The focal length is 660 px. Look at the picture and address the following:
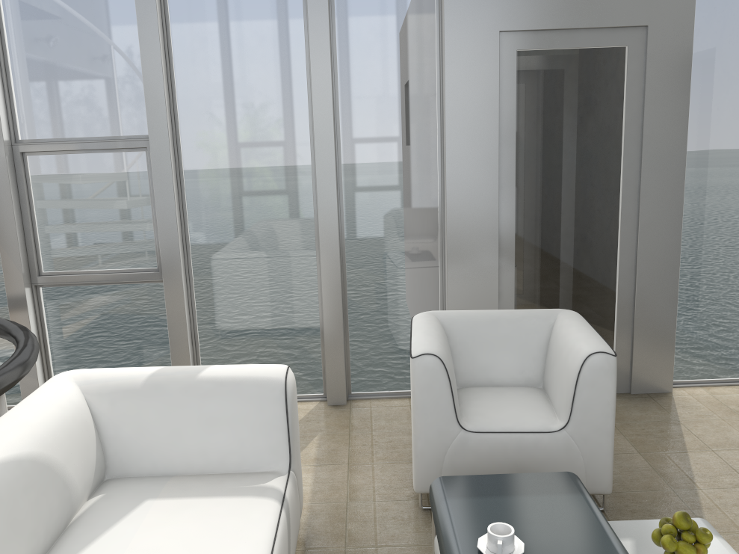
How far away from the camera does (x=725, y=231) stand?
3924mm

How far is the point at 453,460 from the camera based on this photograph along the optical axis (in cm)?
273

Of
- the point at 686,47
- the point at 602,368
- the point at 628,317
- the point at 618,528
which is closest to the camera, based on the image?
the point at 618,528

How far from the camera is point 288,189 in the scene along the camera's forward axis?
3.84m

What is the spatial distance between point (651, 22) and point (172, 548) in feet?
11.3

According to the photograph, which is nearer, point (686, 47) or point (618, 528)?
point (618, 528)

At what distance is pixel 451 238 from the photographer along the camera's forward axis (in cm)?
379

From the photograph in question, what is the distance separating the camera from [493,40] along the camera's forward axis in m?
3.59

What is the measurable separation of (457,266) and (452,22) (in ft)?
4.36

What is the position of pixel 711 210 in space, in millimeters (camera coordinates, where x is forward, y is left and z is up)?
(3896, -2003, 389)

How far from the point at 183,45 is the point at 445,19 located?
1.45 m

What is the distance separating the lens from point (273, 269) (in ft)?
12.9

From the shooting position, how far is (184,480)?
2.36m

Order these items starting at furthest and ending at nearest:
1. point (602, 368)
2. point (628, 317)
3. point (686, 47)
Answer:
point (628, 317) > point (686, 47) > point (602, 368)

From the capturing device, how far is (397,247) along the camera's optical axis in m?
3.92

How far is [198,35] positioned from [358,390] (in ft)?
7.41

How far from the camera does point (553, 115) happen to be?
3697 mm

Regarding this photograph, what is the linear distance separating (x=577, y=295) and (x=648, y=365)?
0.61m

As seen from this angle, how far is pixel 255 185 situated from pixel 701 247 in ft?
8.70

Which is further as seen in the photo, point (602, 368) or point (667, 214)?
point (667, 214)

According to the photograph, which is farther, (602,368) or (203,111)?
(203,111)

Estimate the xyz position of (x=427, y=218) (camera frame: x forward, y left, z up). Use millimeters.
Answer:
(3885, -337, 341)

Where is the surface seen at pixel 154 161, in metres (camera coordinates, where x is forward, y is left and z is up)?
(3.68, 1.20, 0.64)
